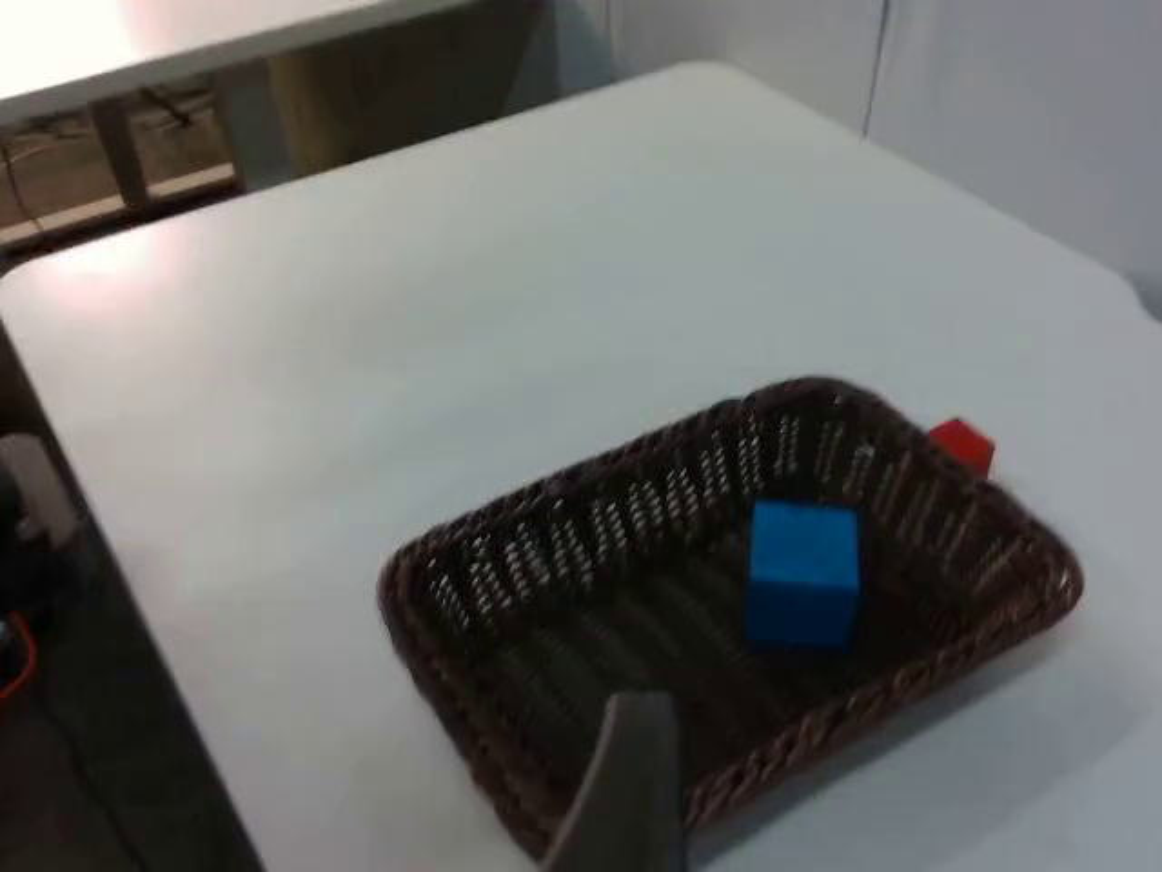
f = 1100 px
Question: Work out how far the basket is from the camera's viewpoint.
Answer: 22.6 in.

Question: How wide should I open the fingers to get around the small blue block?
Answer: 1.9 in.

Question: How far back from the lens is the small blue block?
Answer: 20.5 in.

